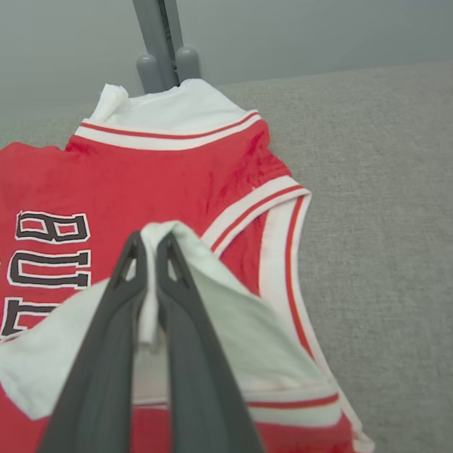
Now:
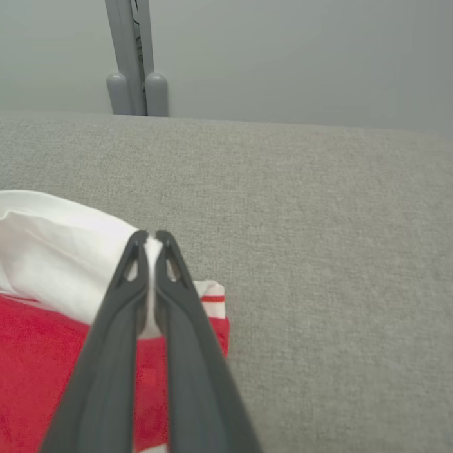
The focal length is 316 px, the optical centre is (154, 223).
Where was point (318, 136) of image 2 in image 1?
[380, 78]
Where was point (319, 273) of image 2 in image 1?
[411, 214]
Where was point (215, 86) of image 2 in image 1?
[247, 51]
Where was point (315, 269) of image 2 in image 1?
[407, 211]
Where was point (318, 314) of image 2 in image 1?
[419, 254]
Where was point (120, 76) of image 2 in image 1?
[149, 57]
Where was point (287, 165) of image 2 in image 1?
[354, 111]
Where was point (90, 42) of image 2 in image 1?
[116, 29]
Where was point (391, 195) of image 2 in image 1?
out of view
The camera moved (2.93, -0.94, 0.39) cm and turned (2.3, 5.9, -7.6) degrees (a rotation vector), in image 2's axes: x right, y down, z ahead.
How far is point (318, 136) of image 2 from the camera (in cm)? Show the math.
Match in image 1: (380, 78)
Lens distortion: too large to triangulate
Estimated depth: about 26.7 cm
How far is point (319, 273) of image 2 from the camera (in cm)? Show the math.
Match in image 1: (411, 214)
Lens distortion: too large to triangulate
Estimated depth: about 18.9 cm
